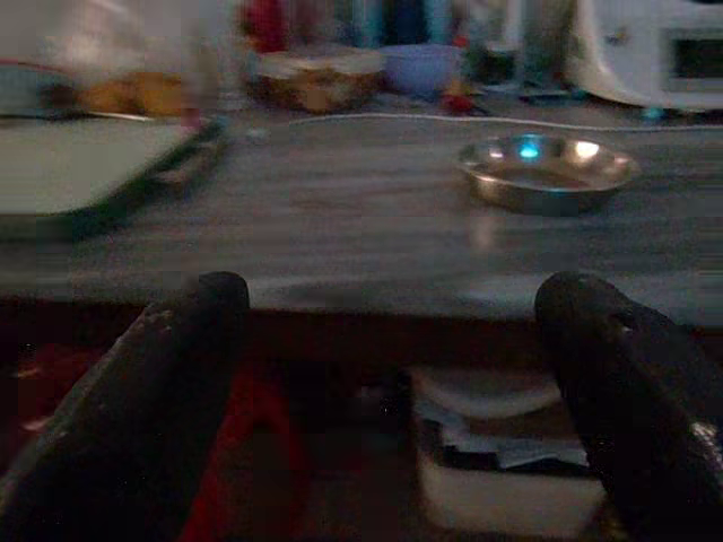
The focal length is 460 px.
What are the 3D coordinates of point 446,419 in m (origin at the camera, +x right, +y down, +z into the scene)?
(0.122, 0.231, 0.705)

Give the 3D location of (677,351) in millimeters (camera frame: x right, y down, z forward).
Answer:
(45, 12, 66)

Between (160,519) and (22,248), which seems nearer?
(160,519)

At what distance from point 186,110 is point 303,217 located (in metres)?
0.342

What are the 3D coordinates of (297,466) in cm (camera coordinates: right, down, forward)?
(-13.6, 38.5, 89.2)

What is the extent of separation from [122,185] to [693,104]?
616 mm

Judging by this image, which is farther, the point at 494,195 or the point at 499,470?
the point at 499,470

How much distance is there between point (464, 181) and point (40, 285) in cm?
32.7

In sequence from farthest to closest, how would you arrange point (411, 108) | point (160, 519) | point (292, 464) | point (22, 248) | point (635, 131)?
point (292, 464) > point (411, 108) > point (635, 131) > point (22, 248) > point (160, 519)

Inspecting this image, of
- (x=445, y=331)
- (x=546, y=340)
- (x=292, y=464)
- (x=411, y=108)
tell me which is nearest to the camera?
(x=546, y=340)

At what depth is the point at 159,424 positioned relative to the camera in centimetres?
6.2

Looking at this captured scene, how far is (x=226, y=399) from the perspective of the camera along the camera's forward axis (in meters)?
0.090

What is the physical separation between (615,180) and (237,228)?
0.293 metres

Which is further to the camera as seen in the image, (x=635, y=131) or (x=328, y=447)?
(x=328, y=447)

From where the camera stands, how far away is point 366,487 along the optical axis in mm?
873

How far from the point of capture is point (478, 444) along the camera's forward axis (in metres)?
0.688

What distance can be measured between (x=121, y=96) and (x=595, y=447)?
63.8 cm

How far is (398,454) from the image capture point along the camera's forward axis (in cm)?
91.5

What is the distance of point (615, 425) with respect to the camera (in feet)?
0.229

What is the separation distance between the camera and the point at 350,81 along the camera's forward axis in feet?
1.935

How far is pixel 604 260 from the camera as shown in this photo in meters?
0.284

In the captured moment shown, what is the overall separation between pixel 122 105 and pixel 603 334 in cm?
63.2

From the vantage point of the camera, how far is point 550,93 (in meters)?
0.661
